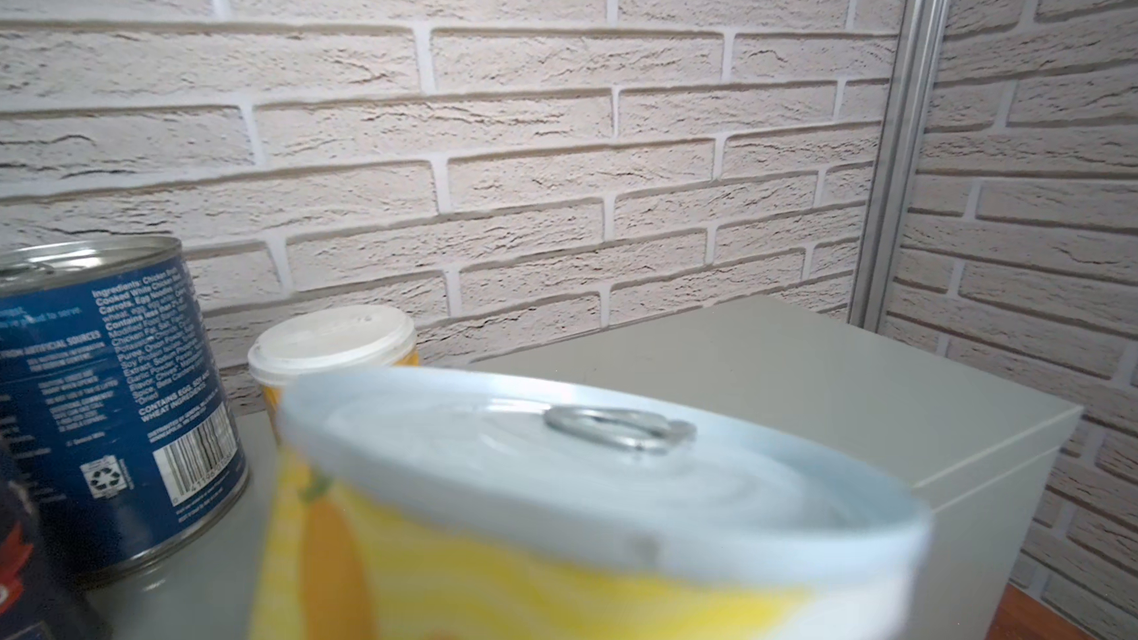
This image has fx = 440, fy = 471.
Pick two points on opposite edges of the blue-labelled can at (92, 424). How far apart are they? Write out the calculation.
True size ≈ 13.6 cm
Opposite edges: (39, 246), (136, 569)
Size in the image = √((136 - 39)² + (569 - 246)²) = 337 px
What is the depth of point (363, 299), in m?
0.401
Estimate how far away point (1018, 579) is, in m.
0.554
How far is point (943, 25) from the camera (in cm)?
52.4
